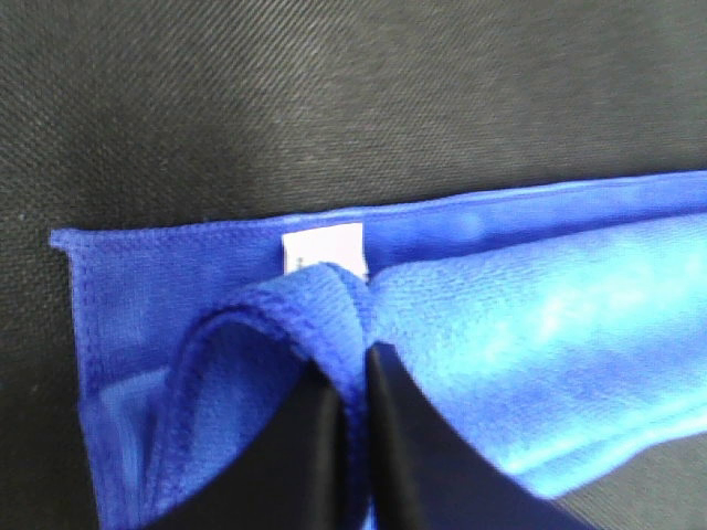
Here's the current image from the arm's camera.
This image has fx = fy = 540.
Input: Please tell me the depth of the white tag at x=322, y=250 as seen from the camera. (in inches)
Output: 6.4 in.
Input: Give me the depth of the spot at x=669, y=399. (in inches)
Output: 7.7 in.
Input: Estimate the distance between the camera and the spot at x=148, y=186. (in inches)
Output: 5.7 in.
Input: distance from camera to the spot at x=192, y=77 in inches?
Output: 5.9 in.
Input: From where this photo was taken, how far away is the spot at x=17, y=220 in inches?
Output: 5.3 in.
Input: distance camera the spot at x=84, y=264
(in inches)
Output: 5.5 in.
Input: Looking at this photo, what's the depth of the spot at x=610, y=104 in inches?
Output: 8.6 in.
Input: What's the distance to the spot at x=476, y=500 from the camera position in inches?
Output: 2.5 in.
